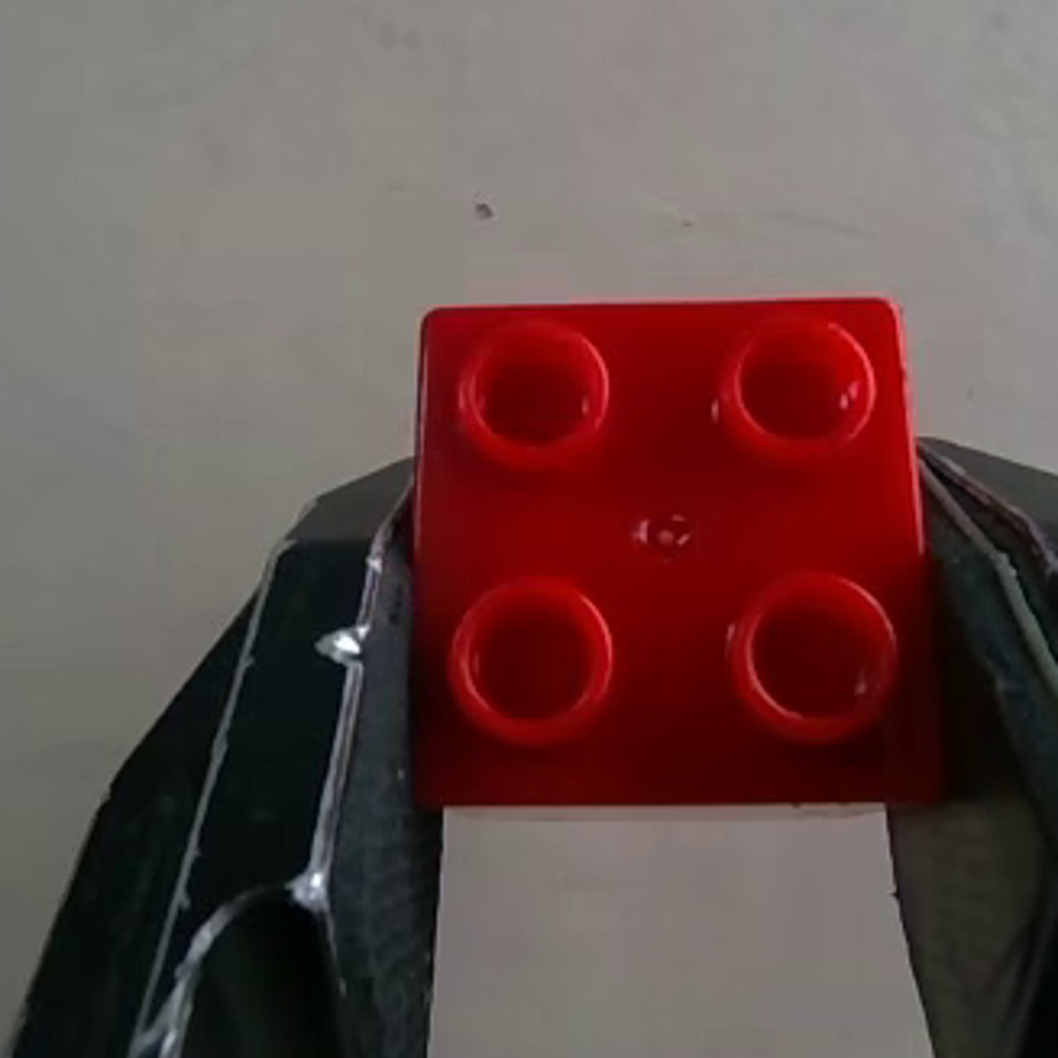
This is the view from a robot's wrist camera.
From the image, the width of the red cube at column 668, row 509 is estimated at 31 millimeters.
